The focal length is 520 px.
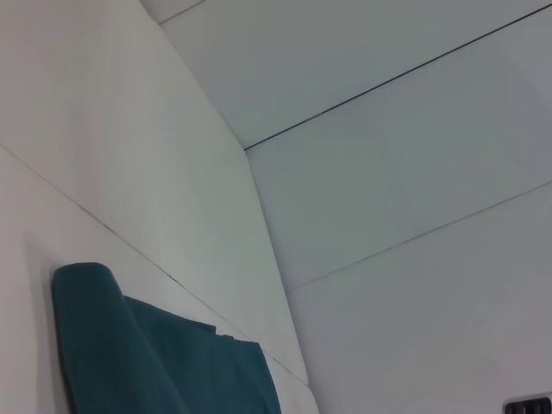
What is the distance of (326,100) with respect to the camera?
3.880 feet

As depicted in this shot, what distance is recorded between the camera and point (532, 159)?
96.6 cm

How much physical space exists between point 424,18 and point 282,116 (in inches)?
13.91

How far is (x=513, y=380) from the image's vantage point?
804 mm

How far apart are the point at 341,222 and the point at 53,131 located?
2.304 feet

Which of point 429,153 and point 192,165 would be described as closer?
point 192,165

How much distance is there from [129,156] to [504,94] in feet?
2.64

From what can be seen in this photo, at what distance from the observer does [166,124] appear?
75.2cm

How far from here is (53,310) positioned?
0.34m

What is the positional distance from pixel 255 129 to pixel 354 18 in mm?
321

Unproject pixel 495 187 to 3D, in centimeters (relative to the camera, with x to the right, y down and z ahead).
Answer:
(41.1, -4.2, 96.7)

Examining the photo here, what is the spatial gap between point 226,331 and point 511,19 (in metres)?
0.93

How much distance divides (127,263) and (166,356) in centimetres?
8.8

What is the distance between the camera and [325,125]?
1196 mm

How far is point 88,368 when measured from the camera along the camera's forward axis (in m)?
0.33

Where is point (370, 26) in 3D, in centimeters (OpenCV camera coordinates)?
(20.0, -36.9, 105.8)

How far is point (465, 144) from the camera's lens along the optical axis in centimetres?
103.4

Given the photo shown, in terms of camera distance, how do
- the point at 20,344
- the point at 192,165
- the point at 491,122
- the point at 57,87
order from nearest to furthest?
1. the point at 20,344
2. the point at 57,87
3. the point at 192,165
4. the point at 491,122

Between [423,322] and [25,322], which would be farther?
[423,322]

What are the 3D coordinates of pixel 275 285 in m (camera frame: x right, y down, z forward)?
(0.010, 0.139, 0.975)

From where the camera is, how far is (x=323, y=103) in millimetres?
1188

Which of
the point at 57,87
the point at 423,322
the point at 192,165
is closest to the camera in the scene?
the point at 57,87

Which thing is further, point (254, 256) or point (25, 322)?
point (254, 256)
